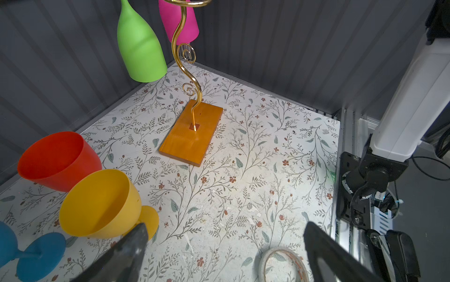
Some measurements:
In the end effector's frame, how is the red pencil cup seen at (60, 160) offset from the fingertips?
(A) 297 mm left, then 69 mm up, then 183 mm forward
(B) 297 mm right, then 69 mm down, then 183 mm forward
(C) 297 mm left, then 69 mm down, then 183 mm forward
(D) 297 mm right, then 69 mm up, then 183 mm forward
(C) 297 mm left, then 69 mm down, then 183 mm forward

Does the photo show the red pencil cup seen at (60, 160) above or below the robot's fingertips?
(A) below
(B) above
(B) above

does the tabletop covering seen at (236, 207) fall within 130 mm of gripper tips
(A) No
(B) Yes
(A) No

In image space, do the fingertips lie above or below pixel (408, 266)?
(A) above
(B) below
(A) above

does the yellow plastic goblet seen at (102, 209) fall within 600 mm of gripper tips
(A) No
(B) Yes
(B) Yes

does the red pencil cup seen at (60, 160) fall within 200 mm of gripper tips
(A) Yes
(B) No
(B) No

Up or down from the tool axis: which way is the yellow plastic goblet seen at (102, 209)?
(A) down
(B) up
(A) down

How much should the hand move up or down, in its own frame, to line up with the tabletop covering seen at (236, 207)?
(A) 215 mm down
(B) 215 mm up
(A) 215 mm down

